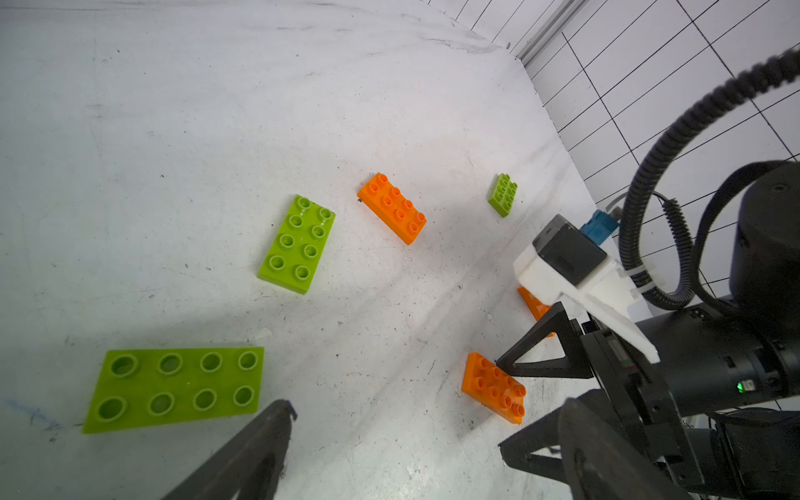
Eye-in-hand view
[request] From the camera's perspective, is 'to the right of the lime-green studded plastic brick at (x=156, y=386)' a wrong description of where the orange brick at (x=490, y=386) is?
[reply] no
[request] After the lime-green studded blade brick at (x=501, y=200) and the lime-green studded plastic brick at (x=156, y=386) trade places, the lime-green studded blade brick at (x=501, y=200) ends up on which side of where it started in the image, right or left?
[reply] left
[request] Towing the orange brick at (x=490, y=386) and the lime-green studded blade brick at (x=501, y=200) away from the lens together, is the orange brick at (x=490, y=386) the trailing one?
[reply] yes
[request] If the camera focused exactly on the lime-green studded blade brick at (x=501, y=200), would the lime-green studded plastic brick at (x=156, y=386) be blurred because it lies in front of the focus or behind the focus?
[reply] in front of the focus
